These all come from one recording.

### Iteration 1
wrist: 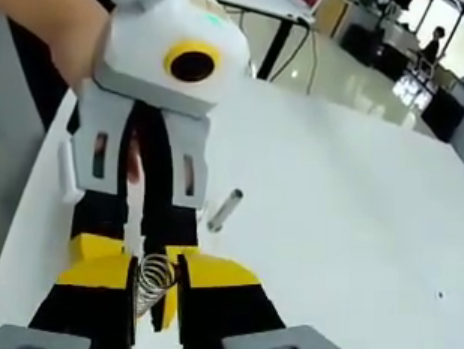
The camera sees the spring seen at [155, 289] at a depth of 12 centimetres.

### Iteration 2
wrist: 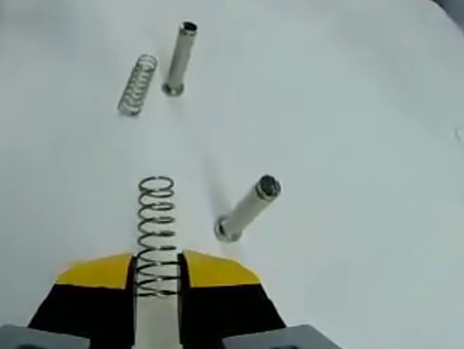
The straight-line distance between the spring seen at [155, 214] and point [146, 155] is 4 centimetres.
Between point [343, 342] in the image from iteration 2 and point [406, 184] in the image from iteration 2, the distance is 16 centimetres.

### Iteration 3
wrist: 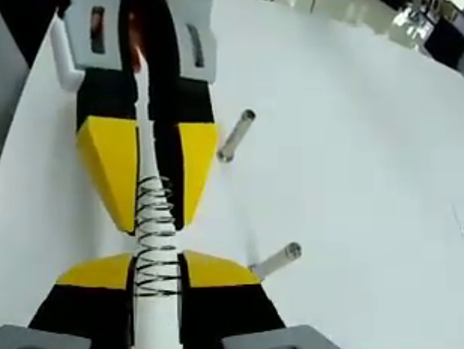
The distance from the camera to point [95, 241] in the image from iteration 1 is 14 centimetres.

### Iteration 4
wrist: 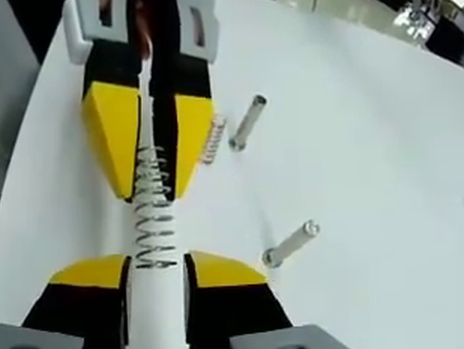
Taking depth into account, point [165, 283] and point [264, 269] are 8 centimetres apart.

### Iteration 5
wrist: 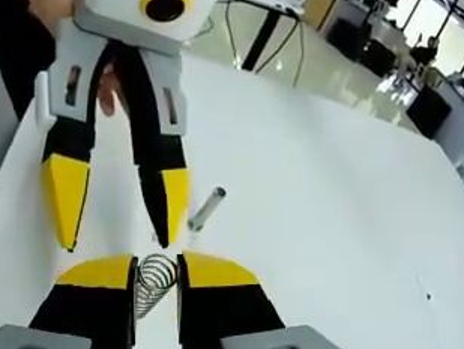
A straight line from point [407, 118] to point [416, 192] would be 434 centimetres long.
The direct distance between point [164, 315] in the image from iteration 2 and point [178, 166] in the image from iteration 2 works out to 9 centimetres.
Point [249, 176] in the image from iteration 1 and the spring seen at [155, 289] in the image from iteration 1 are 31 centimetres apart.
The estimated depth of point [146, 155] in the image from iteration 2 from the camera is 20 centimetres.
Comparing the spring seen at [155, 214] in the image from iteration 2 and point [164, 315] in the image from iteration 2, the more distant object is the spring seen at [155, 214] in the image from iteration 2.
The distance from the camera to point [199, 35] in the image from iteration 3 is 15 centimetres.
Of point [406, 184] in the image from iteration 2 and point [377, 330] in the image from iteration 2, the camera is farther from point [406, 184] in the image from iteration 2.
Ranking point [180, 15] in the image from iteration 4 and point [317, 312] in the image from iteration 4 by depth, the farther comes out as point [317, 312] in the image from iteration 4.
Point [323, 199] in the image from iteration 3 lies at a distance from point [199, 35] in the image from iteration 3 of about 22 centimetres.
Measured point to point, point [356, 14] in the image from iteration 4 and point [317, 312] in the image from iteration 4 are 401 centimetres apart.
